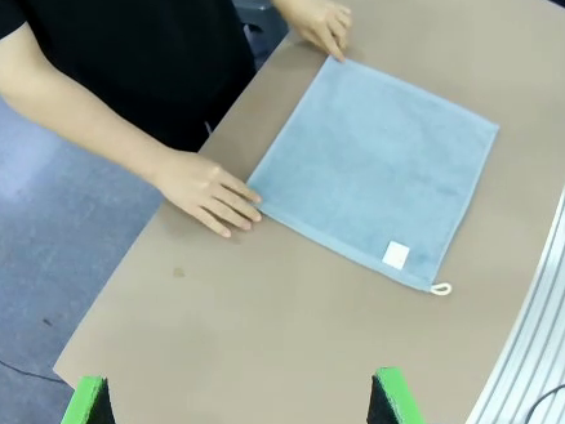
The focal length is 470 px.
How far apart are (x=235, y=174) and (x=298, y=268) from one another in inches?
7.94

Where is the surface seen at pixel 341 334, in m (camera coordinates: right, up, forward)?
(0.087, -0.177, 0.664)

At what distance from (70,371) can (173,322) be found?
0.658 ft

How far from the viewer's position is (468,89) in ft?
2.668

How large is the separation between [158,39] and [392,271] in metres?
0.514

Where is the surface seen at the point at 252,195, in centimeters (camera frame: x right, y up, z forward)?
(-4.7, 2.7, 73.8)

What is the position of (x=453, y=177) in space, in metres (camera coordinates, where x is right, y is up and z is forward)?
(0.284, 0.061, 0.744)

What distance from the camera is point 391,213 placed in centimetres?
73.1

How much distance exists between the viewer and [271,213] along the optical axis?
756 mm

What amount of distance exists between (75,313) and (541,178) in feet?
5.408

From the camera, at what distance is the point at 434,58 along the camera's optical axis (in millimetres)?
851

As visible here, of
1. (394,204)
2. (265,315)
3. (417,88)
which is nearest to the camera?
(265,315)

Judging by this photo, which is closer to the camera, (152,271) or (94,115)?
(94,115)

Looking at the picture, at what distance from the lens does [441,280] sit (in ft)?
2.226

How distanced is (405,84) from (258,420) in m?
0.632

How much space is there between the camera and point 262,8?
1617 mm

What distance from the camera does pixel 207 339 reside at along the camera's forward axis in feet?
2.244

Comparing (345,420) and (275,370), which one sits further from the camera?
(275,370)

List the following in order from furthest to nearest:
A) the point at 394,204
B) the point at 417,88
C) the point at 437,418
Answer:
the point at 417,88, the point at 394,204, the point at 437,418

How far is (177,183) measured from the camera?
70.3 centimetres

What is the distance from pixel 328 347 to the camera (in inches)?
25.93

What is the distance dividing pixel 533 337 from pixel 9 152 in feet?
7.647

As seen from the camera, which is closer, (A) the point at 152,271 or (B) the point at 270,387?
(B) the point at 270,387
